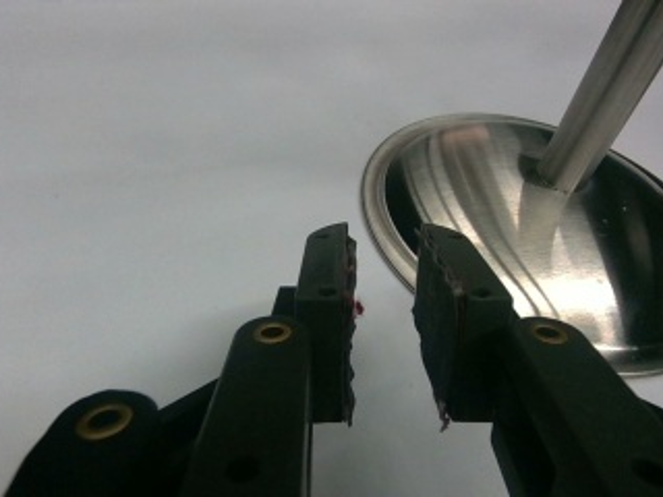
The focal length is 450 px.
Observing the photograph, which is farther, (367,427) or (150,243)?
(150,243)

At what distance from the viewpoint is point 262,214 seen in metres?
0.171

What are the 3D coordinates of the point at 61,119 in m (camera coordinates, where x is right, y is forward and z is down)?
(-0.120, 0.202, -0.058)

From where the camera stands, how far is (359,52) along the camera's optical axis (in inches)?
10.85

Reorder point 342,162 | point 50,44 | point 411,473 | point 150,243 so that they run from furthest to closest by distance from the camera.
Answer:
point 50,44, point 342,162, point 150,243, point 411,473

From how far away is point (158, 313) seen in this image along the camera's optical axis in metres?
0.138

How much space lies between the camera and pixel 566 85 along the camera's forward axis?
27.3cm

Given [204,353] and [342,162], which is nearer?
[204,353]

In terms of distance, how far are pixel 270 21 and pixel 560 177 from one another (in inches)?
8.48

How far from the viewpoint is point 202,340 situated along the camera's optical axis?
0.133m

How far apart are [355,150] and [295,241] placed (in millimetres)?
64

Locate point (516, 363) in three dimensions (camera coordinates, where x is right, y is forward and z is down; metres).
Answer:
(0.027, 0.066, 0.017)

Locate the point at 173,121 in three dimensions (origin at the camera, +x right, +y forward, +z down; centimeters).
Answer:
(-7.3, 20.8, -5.9)

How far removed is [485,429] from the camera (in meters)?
0.120

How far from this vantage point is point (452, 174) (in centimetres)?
19.4

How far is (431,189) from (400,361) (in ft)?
0.266

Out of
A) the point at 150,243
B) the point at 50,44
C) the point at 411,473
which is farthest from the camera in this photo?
the point at 50,44

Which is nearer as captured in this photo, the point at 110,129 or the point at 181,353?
the point at 181,353

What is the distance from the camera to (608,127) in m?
0.150

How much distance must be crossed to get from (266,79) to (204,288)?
14.2 cm

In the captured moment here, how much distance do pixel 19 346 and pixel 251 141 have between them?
0.118 meters

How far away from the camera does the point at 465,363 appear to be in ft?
0.247

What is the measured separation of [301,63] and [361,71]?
0.035 meters
